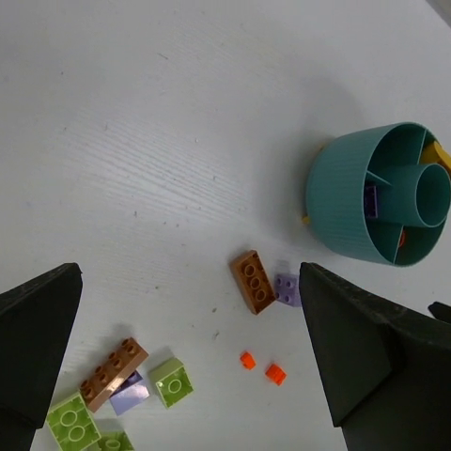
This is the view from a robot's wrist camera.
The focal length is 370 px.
Which direction, left or right, do you sweep the lilac brick near (131, 394) to get it farther from the gripper, as the camera sees it? Format: JSON
Answer: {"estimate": "left"}
If the photo were flipped vertically, which side would the lime green brick near (72, 427) be on, left or right? Format: JSON
Answer: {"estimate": "left"}
From the camera's view, which side of the gripper is the lilac brick near (131, 394) not on, right or left? Format: JSON
Answer: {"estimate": "right"}
To come at the lime green brick near (72, 427) from its side facing away from the gripper, should you approach it from its left or right, in the camera's view? Format: JSON
Answer: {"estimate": "left"}
